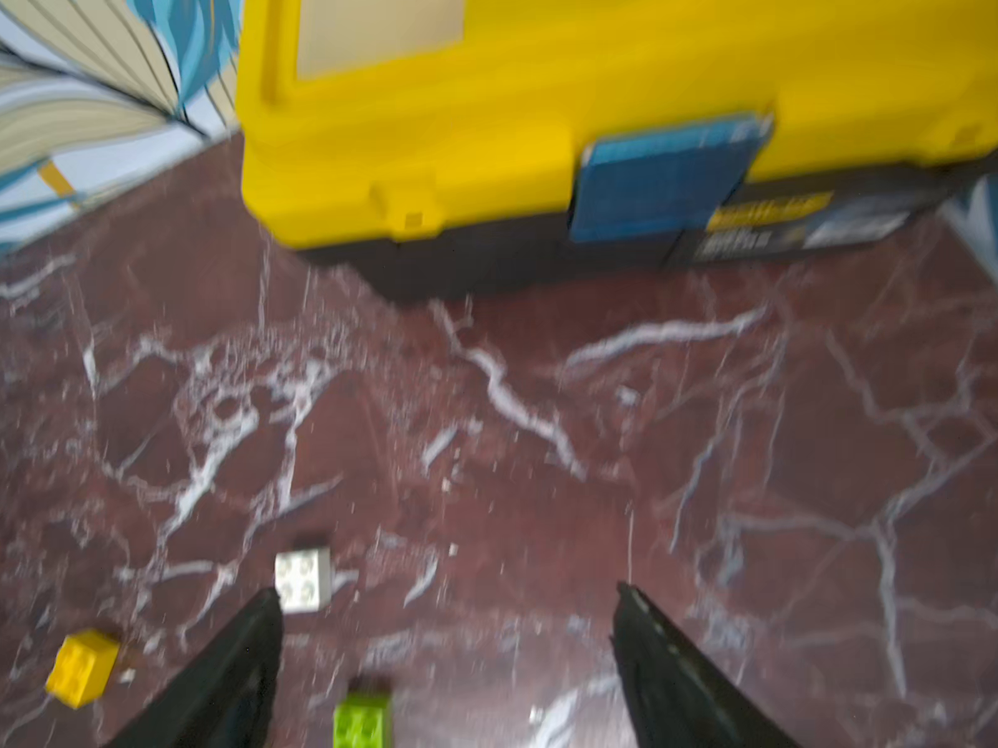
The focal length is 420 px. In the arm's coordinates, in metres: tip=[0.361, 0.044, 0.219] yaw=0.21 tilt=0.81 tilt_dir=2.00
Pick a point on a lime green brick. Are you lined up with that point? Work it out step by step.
Lime green brick: at (362, 712)
Spot straight below the gripper: (517, 548)
Gap right in the picture ≈ -0.099 m
Gap up in the picture ≈ -0.089 m
Picture right, in the arm's axes = (cos(yaw), sin(yaw)) = (cos(0.21), sin(0.21)) = (0.978, 0.208)
Picture up, in the arm's axes = (-sin(yaw), cos(yaw)) = (-0.208, 0.978)
Move = gap right · picture right + gap up · picture up = -0.099 · (0.978, 0.208) + (-0.089) · (-0.208, 0.978) = (-0.078, -0.108) m
Goal = tip + move = (0.361, 0.044) + (-0.078, -0.108) = (0.283, -0.064) m
Distance to move = √((-0.078)² + (-0.108)²) = 0.133 m
Lined up (within 0.02 m)? 0.133 ≥ 0.02, so no
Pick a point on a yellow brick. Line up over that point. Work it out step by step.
Yellow brick: at (88, 652)
Spot straight below the gripper: (517, 548)
Gap right in the picture ≈ -0.317 m
Gap up in the picture ≈ -0.072 m
Picture right, in the arm's axes = (cos(yaw), sin(yaw)) = (cos(0.21), sin(0.21)) = (0.978, 0.208)
Picture up, in the arm's axes = (-sin(yaw), cos(yaw)) = (-0.208, 0.978)
Move = gap right · picture right + gap up · picture up = -0.317 · (0.978, 0.208) + (-0.072) · (-0.208, 0.978) = (-0.295, -0.136) m
Goal = tip + move = (0.361, 0.044) + (-0.295, -0.136) = (0.066, -0.092) m
Distance to move = √((-0.295)² + (-0.136)²) = 0.325 m
Lined up already (within 0.02 m)? 0.325 ≥ 0.02, so no
